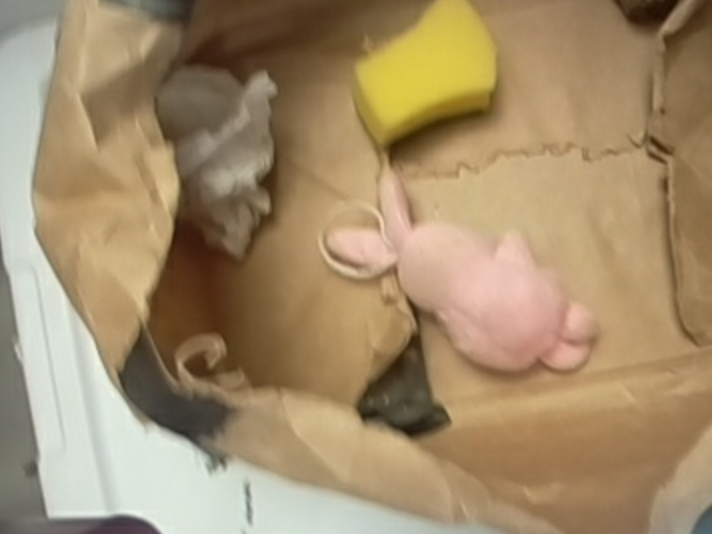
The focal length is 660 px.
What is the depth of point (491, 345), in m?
0.23
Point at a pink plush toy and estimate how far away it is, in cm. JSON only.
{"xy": [501, 307], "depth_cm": 22.7}
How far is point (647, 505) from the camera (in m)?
0.14
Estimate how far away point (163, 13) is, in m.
0.17
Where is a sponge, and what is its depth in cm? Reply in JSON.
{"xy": [431, 77], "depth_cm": 23.7}
